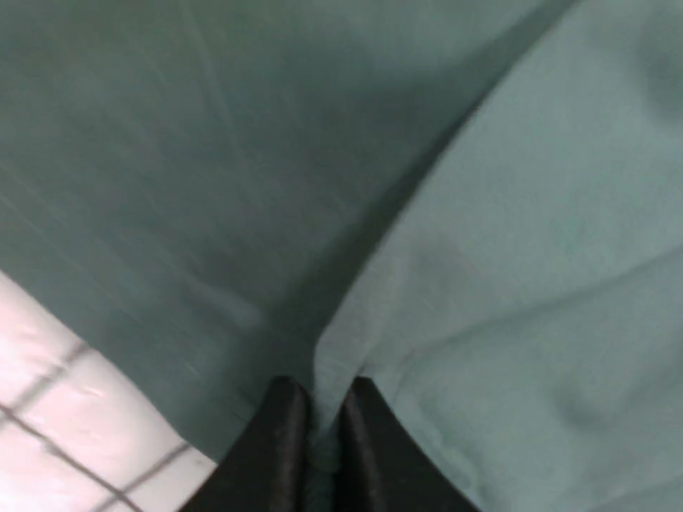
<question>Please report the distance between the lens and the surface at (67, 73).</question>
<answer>0.131 meters</answer>
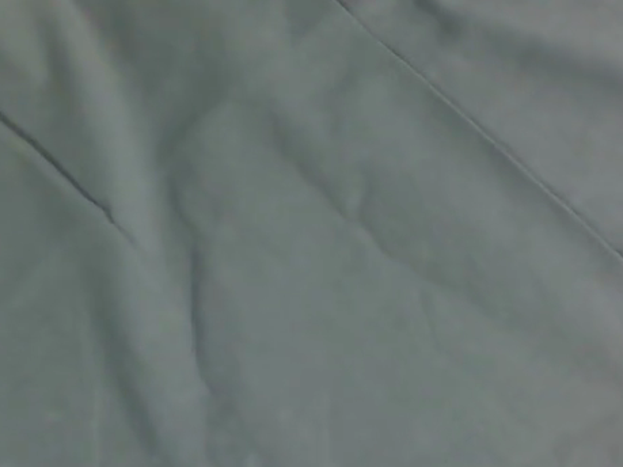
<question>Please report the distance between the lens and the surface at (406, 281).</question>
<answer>0.354 meters</answer>
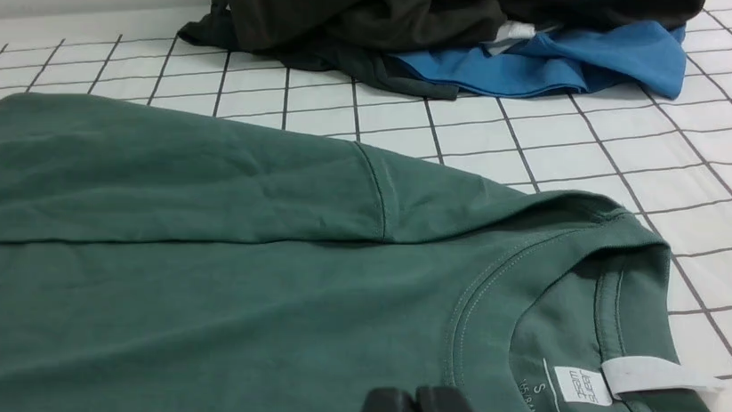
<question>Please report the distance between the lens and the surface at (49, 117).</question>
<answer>0.511 meters</answer>
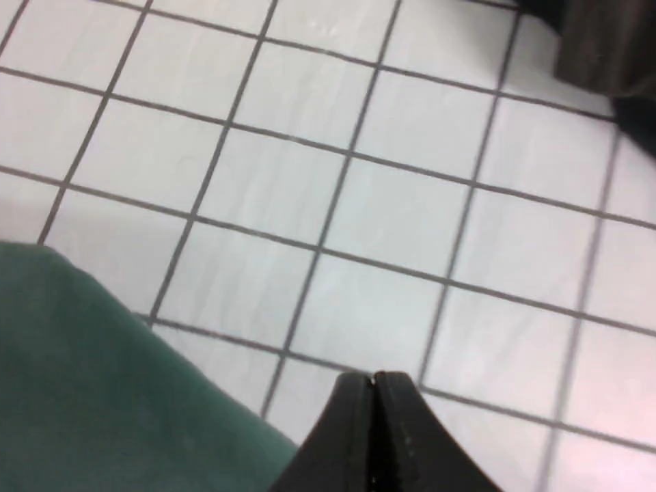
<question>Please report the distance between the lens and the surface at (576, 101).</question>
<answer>0.244 meters</answer>
